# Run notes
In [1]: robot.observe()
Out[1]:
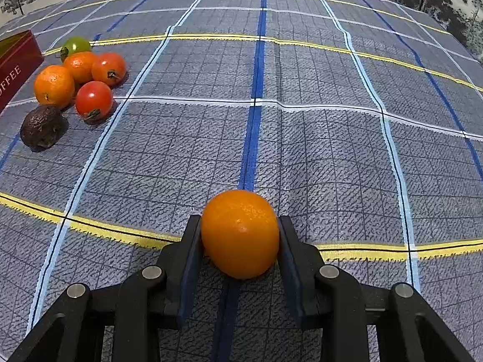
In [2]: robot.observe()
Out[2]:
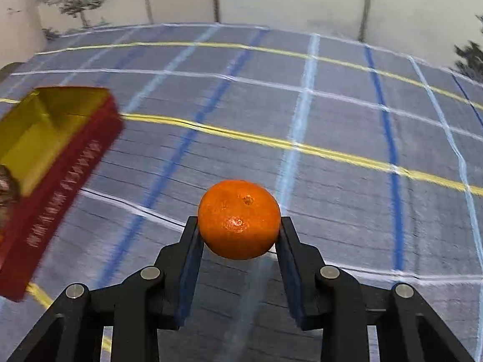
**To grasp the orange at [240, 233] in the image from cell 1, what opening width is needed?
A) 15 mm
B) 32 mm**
B

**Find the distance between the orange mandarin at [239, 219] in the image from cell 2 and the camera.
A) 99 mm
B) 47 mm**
A

